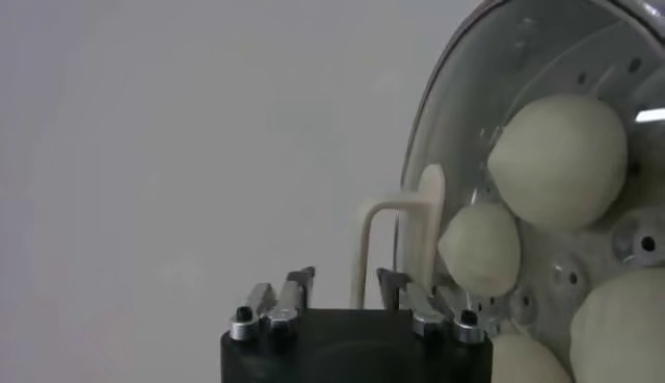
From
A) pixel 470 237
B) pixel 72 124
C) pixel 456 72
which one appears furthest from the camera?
pixel 72 124

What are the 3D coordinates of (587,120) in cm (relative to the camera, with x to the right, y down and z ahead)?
(13.9, -4.0, 18.6)

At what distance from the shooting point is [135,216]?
0.495 meters

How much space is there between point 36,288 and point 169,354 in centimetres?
21.3

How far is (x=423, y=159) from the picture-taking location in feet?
0.953

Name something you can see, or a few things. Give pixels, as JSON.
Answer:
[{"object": "clear glass cover", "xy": [488, 84]}]

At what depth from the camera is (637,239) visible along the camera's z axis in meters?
0.168

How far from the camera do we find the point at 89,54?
459 mm

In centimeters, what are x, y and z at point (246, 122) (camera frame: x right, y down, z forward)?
(-12.6, -10.2, 49.3)

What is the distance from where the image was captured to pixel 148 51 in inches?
18.35

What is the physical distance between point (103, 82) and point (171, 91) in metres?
0.091

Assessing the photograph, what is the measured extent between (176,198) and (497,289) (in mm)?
432

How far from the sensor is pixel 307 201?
51.6cm

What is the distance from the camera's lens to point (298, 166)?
50.8cm

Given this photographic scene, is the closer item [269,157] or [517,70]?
[517,70]

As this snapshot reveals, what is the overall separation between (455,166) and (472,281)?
0.315 feet

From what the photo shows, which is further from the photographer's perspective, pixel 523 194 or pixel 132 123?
pixel 132 123

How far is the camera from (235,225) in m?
0.511
